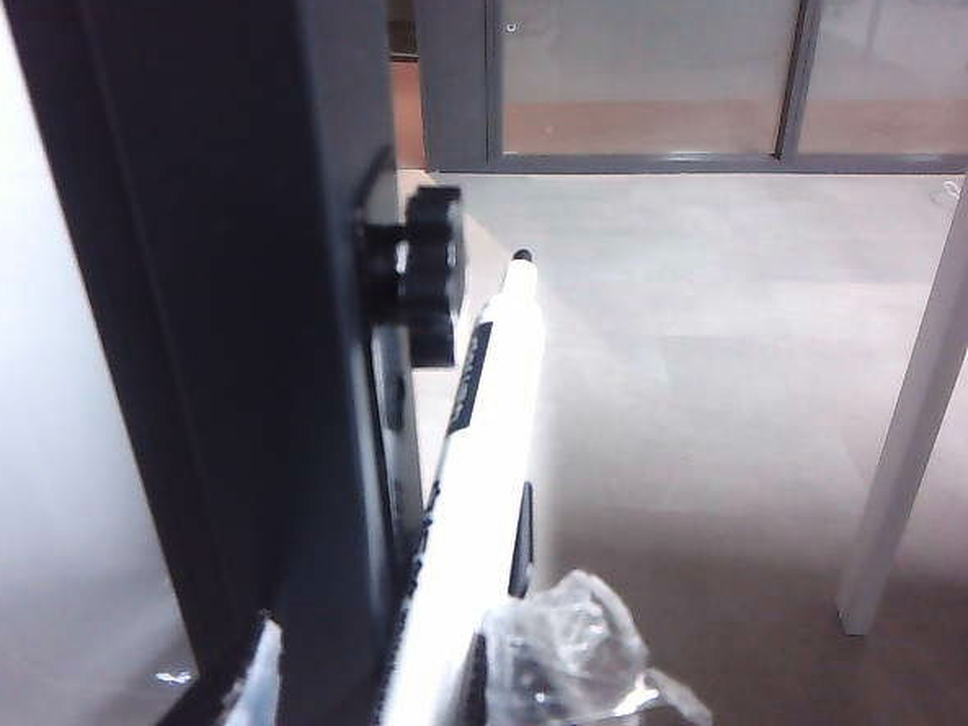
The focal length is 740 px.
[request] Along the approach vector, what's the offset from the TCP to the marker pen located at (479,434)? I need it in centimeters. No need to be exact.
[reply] Approximately 4 cm.
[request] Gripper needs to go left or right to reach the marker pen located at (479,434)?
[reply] The answer is right.
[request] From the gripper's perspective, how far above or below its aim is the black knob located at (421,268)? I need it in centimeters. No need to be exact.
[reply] 4 cm up.
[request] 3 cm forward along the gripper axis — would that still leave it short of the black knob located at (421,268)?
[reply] no
